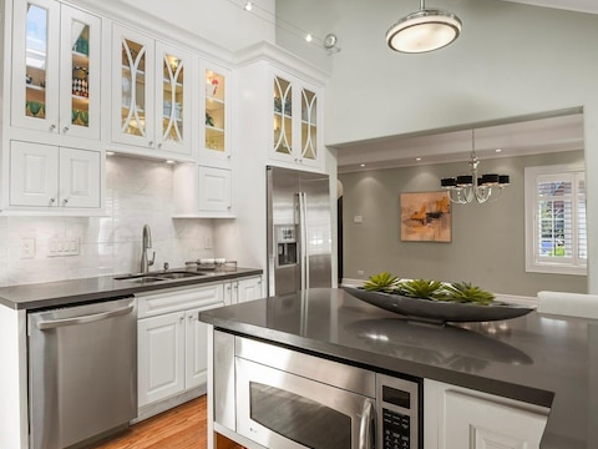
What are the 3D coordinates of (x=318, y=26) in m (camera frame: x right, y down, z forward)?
(0.20, -2.15, 4.37)

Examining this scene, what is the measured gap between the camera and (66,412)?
2.18 m

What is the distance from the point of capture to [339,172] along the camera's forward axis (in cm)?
883

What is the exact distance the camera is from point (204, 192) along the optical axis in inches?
137

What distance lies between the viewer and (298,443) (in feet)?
4.49

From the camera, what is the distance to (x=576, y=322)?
64.1 inches

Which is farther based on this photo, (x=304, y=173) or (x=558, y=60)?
(x=304, y=173)

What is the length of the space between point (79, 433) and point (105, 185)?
5.13ft

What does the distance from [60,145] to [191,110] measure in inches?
46.0

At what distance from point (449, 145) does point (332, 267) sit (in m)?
3.89

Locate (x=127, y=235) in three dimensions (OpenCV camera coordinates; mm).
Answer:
(-1408, 87, 3211)

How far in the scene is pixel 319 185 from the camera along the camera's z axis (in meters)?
4.24

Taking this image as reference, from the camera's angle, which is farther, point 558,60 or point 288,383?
point 558,60

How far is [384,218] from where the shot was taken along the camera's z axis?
834 centimetres

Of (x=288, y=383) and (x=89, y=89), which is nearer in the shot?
(x=288, y=383)

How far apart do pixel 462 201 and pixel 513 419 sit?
638cm

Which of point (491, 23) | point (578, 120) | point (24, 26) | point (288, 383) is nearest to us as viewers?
point (288, 383)

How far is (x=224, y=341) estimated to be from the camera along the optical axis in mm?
1572

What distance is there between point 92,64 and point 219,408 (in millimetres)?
2375

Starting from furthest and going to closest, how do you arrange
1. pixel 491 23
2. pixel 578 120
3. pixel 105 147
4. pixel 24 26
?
pixel 578 120 → pixel 491 23 → pixel 105 147 → pixel 24 26

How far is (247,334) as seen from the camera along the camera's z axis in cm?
151

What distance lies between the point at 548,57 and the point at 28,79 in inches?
143

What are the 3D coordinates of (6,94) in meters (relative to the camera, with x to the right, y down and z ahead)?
(-1.72, -0.77, 2.23)
